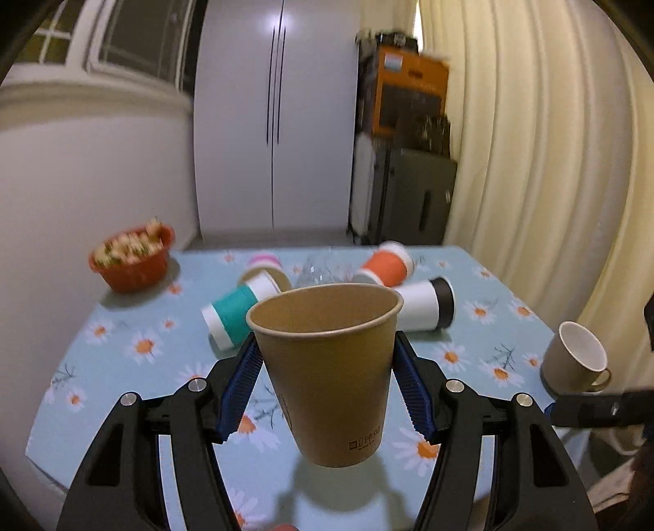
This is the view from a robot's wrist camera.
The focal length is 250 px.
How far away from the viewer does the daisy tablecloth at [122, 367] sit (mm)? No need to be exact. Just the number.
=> 221
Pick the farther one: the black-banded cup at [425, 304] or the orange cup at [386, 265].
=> orange cup
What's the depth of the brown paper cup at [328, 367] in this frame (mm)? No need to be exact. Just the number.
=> 83
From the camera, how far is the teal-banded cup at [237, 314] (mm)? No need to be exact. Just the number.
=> 261
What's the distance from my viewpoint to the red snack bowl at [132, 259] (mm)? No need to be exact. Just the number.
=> 317
